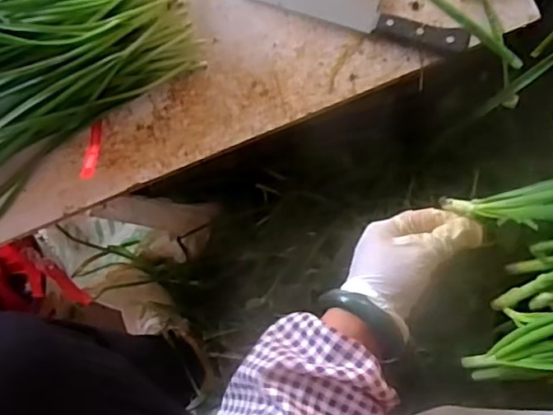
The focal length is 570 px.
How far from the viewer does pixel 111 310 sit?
922 millimetres

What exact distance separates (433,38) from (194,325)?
0.473 meters

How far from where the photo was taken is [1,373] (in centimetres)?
39.7

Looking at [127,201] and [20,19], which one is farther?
[127,201]

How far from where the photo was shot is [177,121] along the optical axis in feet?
2.078

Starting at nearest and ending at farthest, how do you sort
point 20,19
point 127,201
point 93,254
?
point 20,19 → point 127,201 → point 93,254

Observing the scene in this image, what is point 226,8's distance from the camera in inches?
26.09

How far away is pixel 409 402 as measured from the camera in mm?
765

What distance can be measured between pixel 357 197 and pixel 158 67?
29.0 cm

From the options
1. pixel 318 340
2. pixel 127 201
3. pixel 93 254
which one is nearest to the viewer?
pixel 318 340

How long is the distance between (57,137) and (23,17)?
4.83 inches

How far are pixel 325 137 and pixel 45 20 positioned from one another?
1.156 feet

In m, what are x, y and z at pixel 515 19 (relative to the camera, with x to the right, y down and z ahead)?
(0.249, -0.194, 0.642)

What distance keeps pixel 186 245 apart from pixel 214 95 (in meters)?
0.271

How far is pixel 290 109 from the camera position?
24.84 inches

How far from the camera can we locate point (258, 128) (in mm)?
628

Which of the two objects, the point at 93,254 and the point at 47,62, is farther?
the point at 93,254

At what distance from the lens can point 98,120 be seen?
2.050ft

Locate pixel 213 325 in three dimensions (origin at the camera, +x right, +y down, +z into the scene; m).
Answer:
(-0.090, 0.168, 0.793)

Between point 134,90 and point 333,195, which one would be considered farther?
point 333,195

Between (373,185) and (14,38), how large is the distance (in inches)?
17.50

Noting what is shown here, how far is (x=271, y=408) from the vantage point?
37.0 cm

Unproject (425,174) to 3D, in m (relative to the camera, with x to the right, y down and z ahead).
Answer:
(0.191, -0.039, 0.762)
